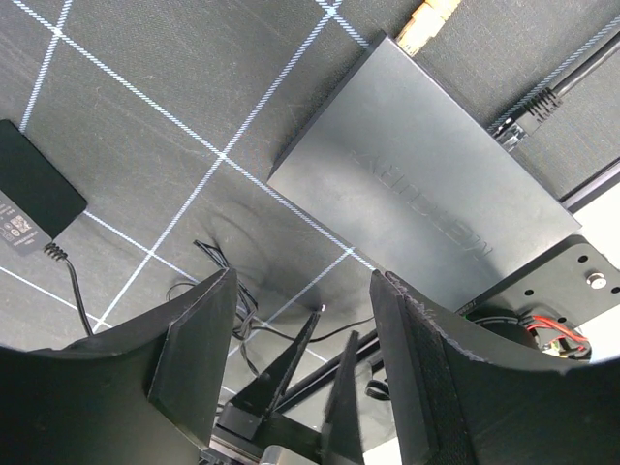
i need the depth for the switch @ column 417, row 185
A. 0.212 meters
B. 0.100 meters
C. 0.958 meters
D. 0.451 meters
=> A.
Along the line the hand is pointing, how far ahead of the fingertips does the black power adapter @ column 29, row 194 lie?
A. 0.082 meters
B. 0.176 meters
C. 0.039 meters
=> A.
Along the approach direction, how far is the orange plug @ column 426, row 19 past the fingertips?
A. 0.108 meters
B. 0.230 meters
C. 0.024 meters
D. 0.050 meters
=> A.
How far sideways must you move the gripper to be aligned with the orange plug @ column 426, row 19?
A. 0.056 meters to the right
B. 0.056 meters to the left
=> A.
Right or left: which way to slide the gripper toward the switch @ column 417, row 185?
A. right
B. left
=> A.
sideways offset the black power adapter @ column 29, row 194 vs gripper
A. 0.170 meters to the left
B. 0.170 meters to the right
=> A.
